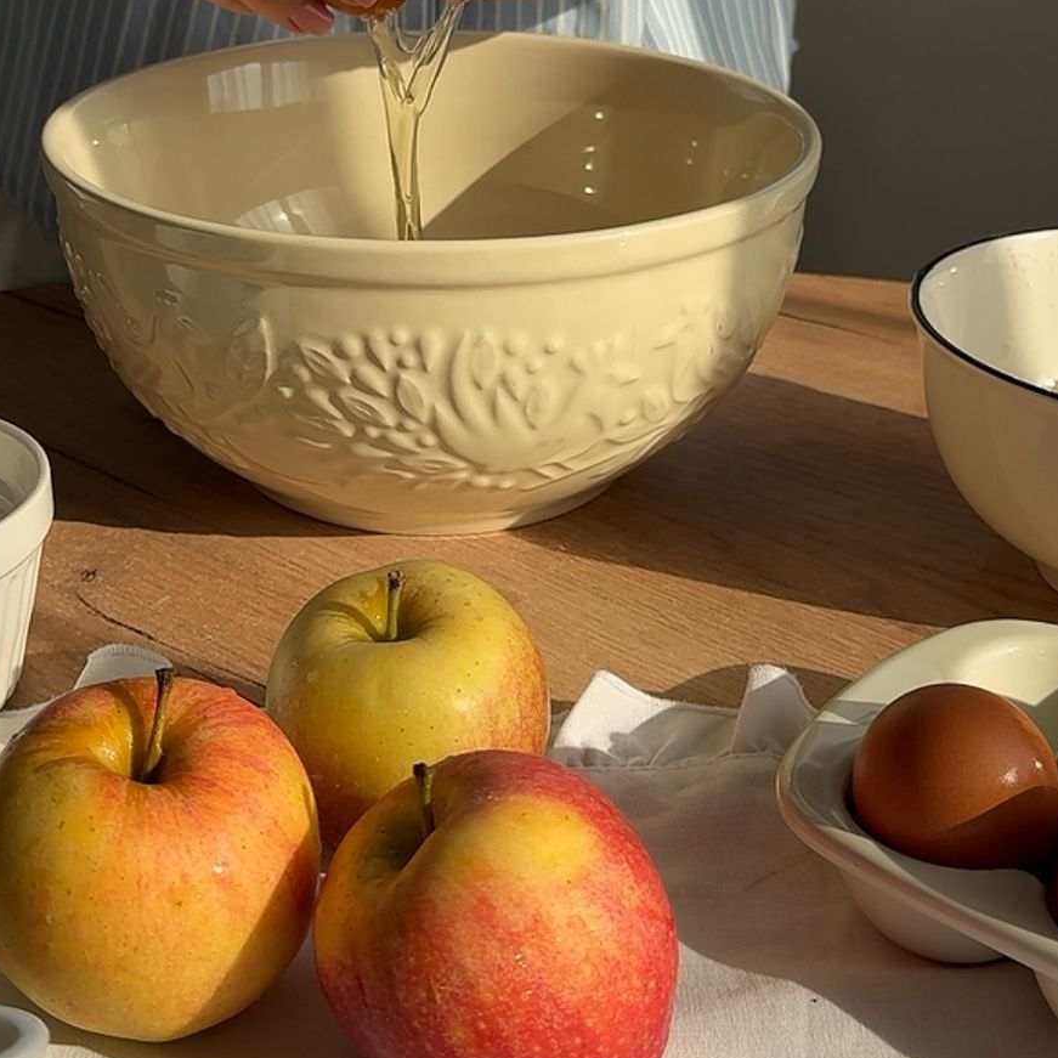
1. Give the true size of the cream ceramic mixing bowl at (456,320) along its longest axis. Round it.
22 centimeters
2. farther from camera: the red and yellow apple at (501,944) or the cream ceramic mixing bowl at (456,320)?
the cream ceramic mixing bowl
3. What's the range from the camera to the raw egg at (957,779)? Round it.
72 centimeters
